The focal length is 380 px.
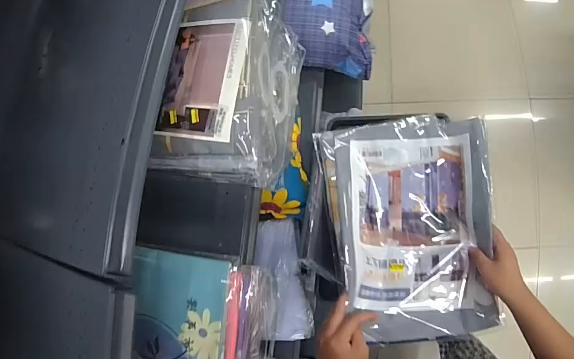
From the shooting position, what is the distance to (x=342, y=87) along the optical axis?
1399 millimetres

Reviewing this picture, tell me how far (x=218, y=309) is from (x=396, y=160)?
0.374 metres

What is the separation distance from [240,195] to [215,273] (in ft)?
0.621

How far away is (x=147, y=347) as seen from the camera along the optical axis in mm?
591

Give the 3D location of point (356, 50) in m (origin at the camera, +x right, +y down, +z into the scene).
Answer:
(0.190, -0.346, 0.971)

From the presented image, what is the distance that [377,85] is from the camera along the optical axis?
5.218ft

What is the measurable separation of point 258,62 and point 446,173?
0.358 m

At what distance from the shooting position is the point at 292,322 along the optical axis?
0.889 m

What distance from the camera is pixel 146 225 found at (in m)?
0.905

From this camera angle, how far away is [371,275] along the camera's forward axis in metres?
0.545

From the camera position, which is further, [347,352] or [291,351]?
[291,351]

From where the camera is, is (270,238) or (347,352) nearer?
(347,352)

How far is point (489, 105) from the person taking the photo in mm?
1199

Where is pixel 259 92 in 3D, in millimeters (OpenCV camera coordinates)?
(-44, -141, 601)

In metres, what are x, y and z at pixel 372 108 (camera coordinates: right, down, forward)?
(0.363, -0.297, 1.553)

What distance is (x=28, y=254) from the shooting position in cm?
42.1

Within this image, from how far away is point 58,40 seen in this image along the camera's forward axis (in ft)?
1.716

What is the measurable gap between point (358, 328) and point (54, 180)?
0.455 meters

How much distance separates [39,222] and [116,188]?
0.153 m

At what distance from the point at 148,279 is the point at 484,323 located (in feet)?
1.811
